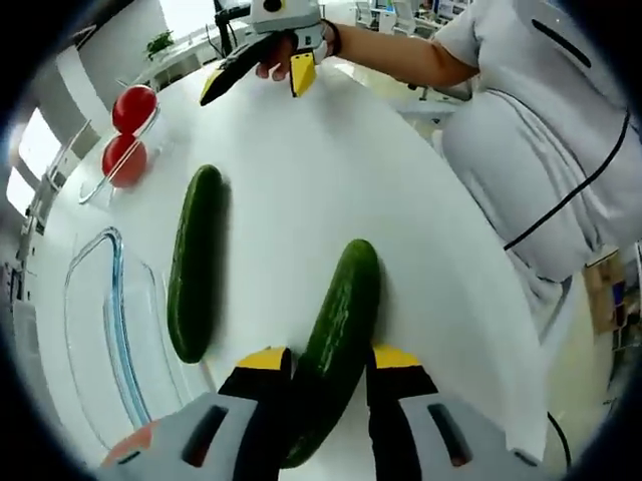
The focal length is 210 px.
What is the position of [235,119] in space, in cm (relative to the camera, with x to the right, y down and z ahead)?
(-12.0, -16.0, 22.2)

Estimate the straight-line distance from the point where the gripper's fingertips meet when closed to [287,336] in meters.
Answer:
0.03

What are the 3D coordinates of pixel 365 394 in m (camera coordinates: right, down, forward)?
(0.025, 0.098, 0.111)

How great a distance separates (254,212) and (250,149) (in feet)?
0.27

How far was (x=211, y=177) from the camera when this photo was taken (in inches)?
6.13

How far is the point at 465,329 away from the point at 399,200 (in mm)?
116

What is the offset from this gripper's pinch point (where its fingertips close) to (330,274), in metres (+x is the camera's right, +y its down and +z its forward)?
(0.004, -0.030, 0.019)

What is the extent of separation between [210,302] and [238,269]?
3.3 cm

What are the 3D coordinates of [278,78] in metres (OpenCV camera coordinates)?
(-0.068, -0.227, 0.221)

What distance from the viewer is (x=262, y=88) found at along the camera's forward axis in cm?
25.5

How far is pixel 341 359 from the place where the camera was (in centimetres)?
10.1

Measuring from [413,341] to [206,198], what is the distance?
185 millimetres

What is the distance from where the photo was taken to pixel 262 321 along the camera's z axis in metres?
0.13

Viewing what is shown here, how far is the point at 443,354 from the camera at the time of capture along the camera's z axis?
0.12 m

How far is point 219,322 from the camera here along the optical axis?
131 mm

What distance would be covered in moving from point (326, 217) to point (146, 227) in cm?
19.1

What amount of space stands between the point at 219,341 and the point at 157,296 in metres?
0.07

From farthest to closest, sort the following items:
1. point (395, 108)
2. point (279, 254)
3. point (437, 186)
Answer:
point (395, 108) → point (437, 186) → point (279, 254)

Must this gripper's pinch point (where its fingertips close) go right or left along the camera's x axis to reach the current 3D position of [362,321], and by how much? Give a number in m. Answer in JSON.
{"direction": "right", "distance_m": 0.022}

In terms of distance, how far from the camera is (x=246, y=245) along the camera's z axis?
15.3cm

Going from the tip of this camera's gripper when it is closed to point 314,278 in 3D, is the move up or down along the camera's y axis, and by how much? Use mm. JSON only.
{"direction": "up", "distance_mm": 27}

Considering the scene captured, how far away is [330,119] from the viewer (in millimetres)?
210

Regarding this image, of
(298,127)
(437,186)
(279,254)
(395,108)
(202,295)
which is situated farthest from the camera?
(395,108)

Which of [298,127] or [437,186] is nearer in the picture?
[437,186]

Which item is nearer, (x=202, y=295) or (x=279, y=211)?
(x=202, y=295)

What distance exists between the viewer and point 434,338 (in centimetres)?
12.3
